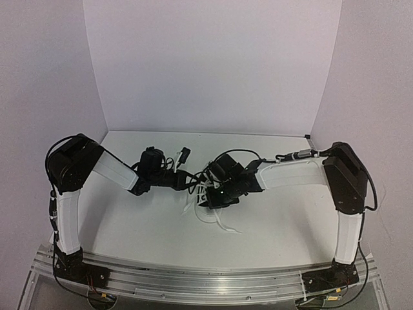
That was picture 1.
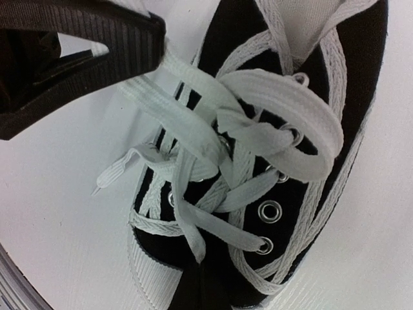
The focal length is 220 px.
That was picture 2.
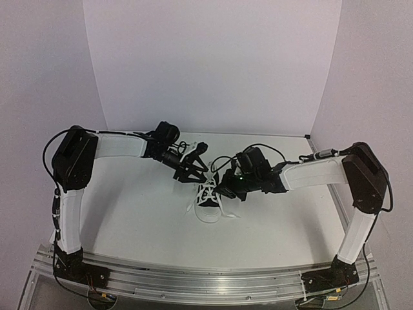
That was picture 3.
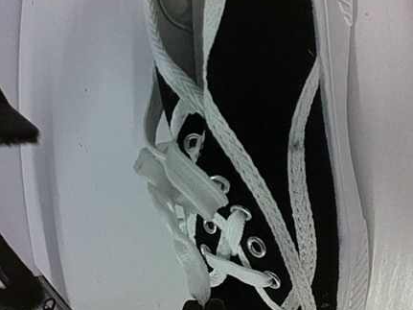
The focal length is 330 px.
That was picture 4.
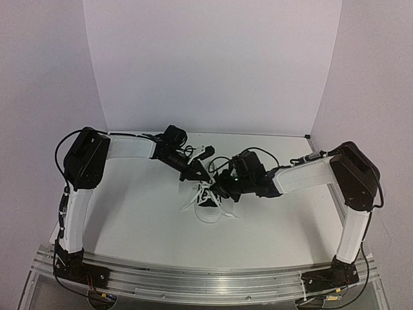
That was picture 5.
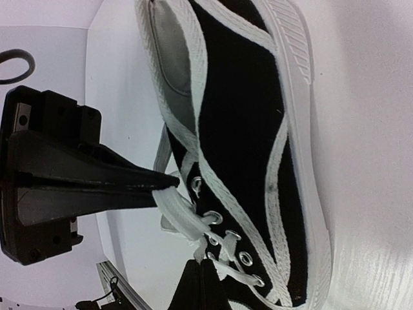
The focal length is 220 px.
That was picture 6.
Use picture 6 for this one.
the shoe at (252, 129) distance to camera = 8 cm
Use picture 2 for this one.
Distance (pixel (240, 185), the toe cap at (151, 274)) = 7 cm
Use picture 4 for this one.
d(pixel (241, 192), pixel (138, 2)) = 20 cm
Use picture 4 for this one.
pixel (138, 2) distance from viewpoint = 24 cm
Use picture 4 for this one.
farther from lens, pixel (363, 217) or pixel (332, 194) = pixel (363, 217)
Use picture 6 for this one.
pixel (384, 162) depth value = 9 cm
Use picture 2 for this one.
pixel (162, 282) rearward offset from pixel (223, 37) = 3 cm
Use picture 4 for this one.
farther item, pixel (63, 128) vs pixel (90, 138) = pixel (63, 128)
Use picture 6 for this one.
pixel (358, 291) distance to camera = 10 cm
